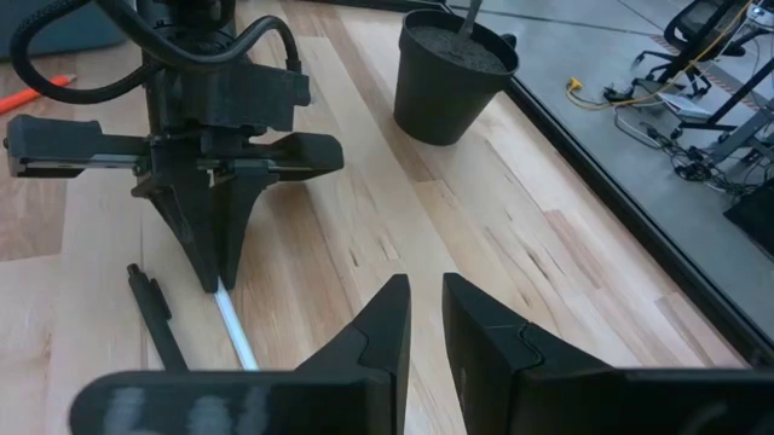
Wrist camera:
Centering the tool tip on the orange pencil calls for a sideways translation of 11.8 inches to the left.
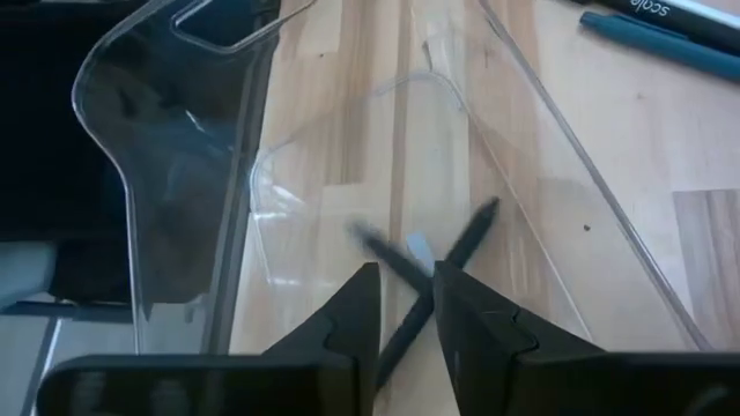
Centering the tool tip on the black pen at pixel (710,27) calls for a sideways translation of 5.9 inches to the right.
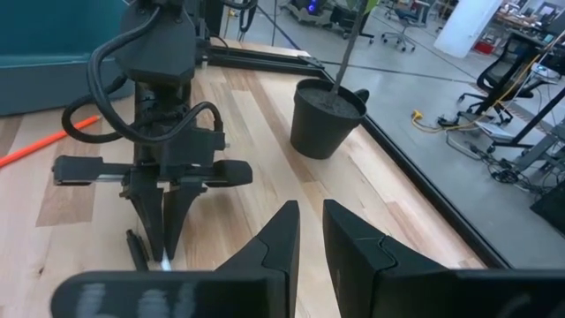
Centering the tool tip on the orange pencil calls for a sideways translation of 12.0 inches to the left.
